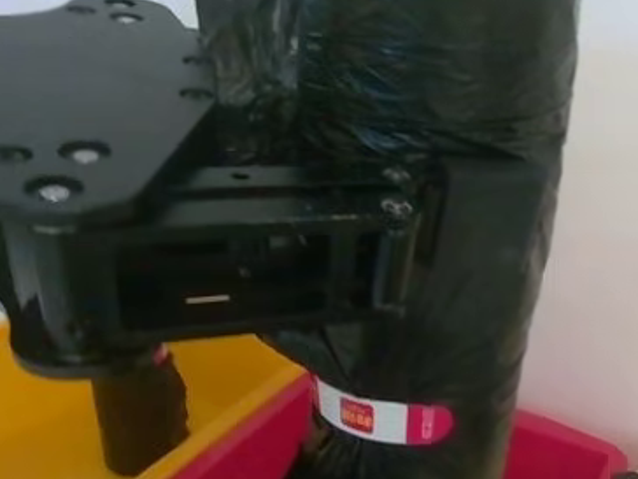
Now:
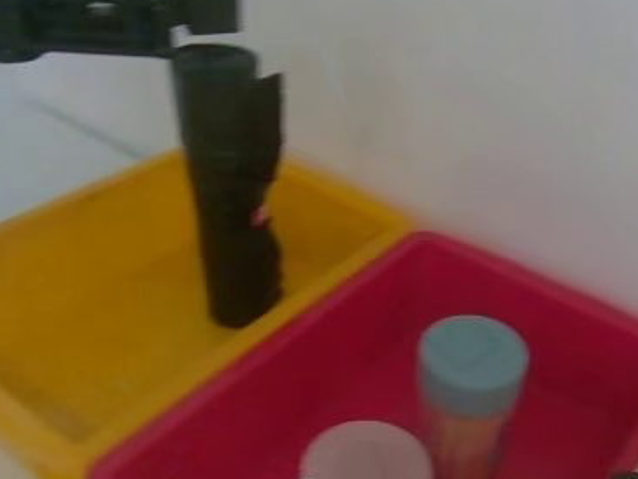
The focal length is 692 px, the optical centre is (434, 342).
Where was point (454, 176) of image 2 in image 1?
hidden
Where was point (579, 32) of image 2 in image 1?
hidden
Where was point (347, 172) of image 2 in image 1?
hidden
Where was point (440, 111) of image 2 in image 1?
hidden
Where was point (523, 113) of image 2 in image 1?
hidden
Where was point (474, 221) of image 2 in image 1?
hidden
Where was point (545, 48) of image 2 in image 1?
hidden
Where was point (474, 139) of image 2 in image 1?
hidden
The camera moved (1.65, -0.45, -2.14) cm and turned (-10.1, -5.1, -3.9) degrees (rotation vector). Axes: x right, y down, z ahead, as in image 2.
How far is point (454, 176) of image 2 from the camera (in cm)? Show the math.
Same point in image 1: hidden, so can't triangulate
Depth ~ 42.5 cm
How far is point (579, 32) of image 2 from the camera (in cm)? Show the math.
Same point in image 1: hidden, so can't triangulate
Depth ~ 33.7 cm
